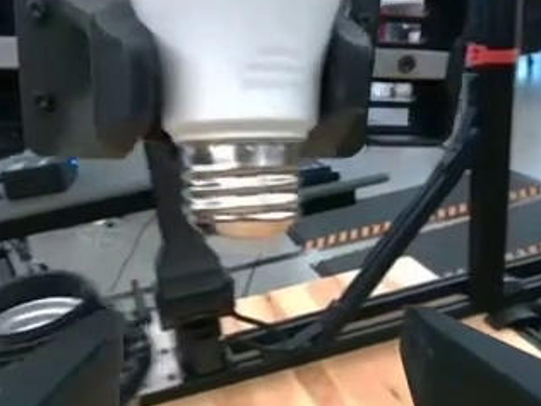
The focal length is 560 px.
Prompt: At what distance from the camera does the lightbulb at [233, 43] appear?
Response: 11.4 cm

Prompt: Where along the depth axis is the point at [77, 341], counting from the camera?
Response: 8.3 cm

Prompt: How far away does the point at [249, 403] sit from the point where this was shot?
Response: 49.7 cm

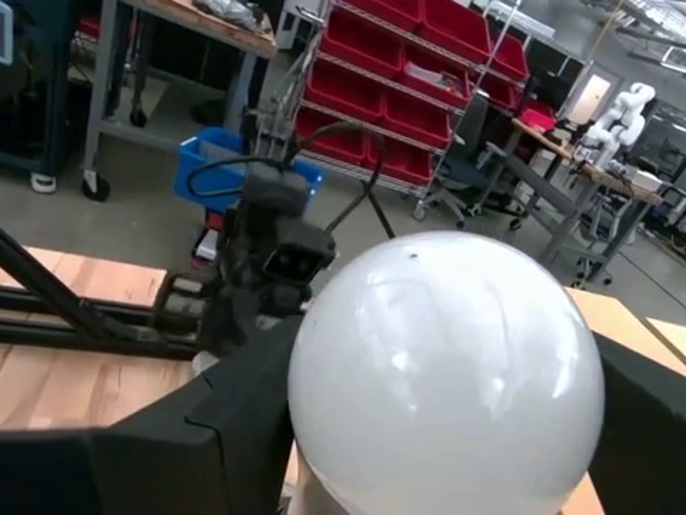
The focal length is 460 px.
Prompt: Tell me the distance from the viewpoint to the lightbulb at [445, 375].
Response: 6.9 cm

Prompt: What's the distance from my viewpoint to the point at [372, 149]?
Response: 343.4 cm

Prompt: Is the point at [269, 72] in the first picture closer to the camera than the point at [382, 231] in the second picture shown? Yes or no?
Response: yes

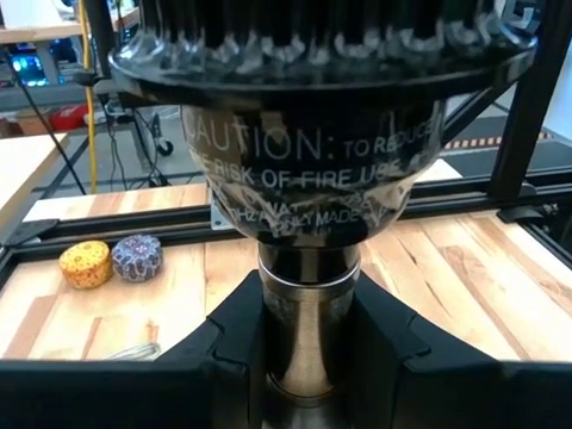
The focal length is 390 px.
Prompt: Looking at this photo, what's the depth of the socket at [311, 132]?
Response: 5.1 cm

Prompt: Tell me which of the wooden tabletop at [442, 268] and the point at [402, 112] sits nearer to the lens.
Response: the point at [402, 112]

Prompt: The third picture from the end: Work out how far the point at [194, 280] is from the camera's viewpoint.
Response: 49.9 cm

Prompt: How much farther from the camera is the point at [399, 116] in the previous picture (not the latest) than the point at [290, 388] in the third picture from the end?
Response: 284.8 cm

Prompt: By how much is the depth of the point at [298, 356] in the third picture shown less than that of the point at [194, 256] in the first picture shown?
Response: 42.8 cm

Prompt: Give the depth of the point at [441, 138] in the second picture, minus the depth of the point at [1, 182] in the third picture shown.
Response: 289.0 cm

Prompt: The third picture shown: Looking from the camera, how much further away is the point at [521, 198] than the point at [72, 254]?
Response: 8.4 cm

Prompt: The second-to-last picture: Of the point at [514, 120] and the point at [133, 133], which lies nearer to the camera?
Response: the point at [133, 133]

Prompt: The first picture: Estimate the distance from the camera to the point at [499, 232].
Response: 54.8 cm

